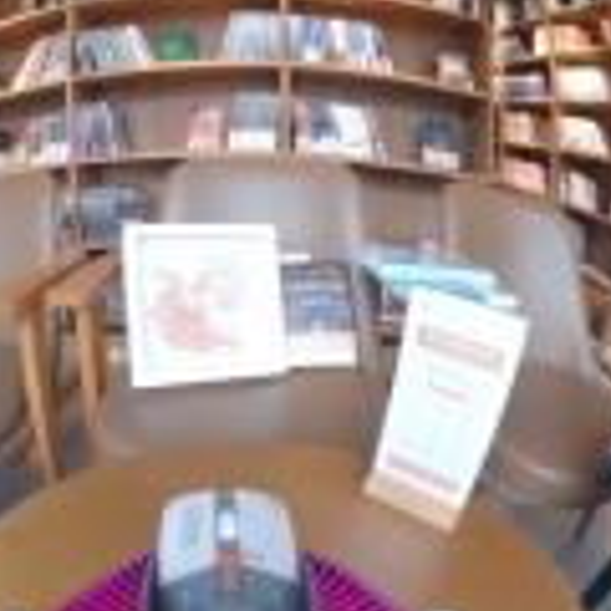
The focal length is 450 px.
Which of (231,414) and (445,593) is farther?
(231,414)

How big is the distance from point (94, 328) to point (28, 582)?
1.765ft

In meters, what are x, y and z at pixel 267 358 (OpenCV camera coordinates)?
(-0.070, 0.098, 0.819)

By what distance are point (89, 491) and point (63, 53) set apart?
1818 mm

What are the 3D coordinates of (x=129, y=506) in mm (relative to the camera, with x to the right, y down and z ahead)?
(-164, 189, 369)

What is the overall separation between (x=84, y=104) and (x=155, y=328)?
4.664 feet

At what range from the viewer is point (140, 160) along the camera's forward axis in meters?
1.835

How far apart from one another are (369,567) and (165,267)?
1.997 ft

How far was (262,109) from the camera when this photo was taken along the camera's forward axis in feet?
5.401

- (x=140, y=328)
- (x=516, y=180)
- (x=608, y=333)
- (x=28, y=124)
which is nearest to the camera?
(x=140, y=328)

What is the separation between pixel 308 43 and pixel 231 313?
1292 mm

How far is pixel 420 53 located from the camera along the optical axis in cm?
179.7

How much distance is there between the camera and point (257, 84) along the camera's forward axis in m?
1.801

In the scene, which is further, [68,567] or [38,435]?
[38,435]

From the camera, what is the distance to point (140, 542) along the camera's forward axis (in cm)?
33.0

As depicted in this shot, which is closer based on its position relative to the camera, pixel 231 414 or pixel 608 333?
pixel 231 414

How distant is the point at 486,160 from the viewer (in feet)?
5.750

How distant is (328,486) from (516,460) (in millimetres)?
415

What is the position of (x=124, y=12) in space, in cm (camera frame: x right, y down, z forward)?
(-70.7, -137.0, 154.8)

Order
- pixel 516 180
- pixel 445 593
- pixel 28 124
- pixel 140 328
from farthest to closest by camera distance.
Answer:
1. pixel 516 180
2. pixel 28 124
3. pixel 140 328
4. pixel 445 593

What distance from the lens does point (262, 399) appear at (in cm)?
73.6

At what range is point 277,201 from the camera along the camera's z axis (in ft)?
3.147

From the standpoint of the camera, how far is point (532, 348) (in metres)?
1.017
